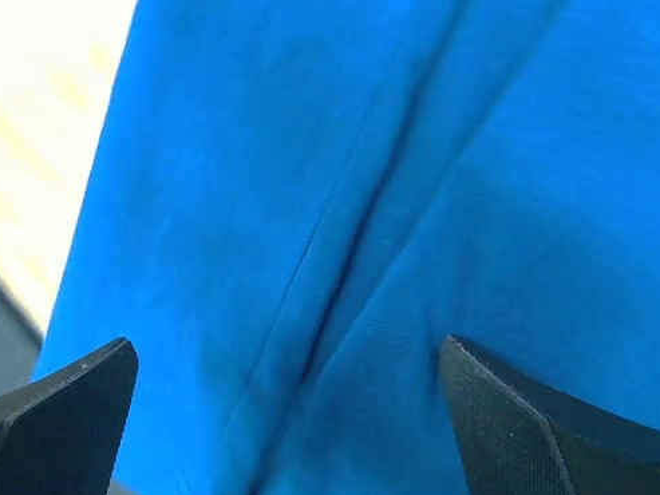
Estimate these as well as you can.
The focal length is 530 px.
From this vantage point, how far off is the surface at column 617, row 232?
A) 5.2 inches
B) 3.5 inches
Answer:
A)
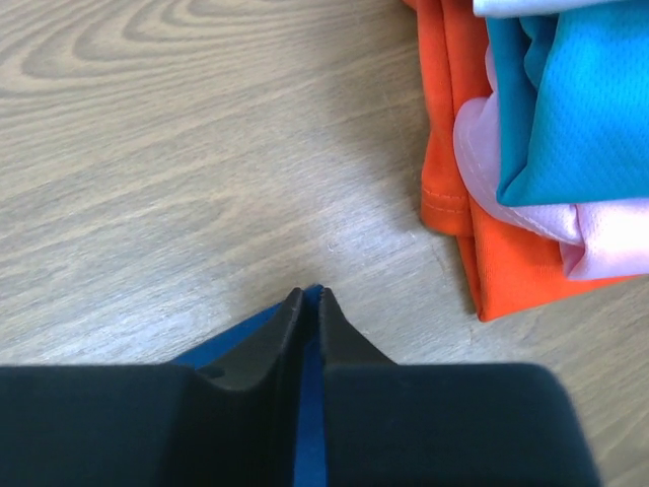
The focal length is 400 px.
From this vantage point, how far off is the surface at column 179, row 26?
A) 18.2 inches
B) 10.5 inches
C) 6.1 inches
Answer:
C)
